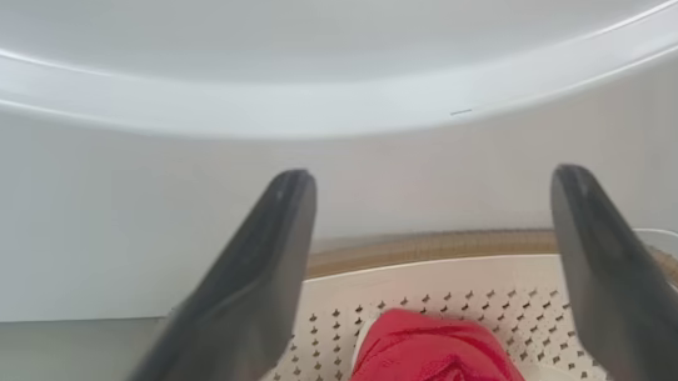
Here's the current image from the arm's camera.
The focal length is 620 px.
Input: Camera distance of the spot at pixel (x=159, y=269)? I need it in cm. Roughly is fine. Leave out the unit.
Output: 35
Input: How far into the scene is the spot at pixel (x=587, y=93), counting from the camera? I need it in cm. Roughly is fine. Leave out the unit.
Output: 22
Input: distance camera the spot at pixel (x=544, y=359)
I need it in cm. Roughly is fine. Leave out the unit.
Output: 39
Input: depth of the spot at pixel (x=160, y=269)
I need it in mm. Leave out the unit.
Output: 346
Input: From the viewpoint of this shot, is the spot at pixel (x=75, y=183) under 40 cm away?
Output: Yes.
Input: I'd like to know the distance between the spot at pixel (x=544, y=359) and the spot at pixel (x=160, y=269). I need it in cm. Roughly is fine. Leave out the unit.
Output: 23
